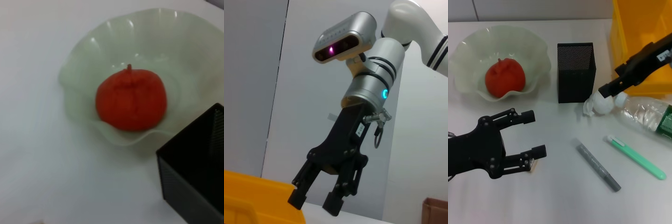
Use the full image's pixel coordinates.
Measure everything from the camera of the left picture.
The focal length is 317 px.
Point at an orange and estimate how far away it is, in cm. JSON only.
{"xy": [132, 100], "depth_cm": 37.8}
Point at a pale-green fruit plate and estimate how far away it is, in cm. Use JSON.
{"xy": [196, 47], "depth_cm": 41.9}
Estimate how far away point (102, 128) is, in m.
0.359
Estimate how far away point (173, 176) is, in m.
0.268
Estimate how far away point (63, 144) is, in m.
0.426
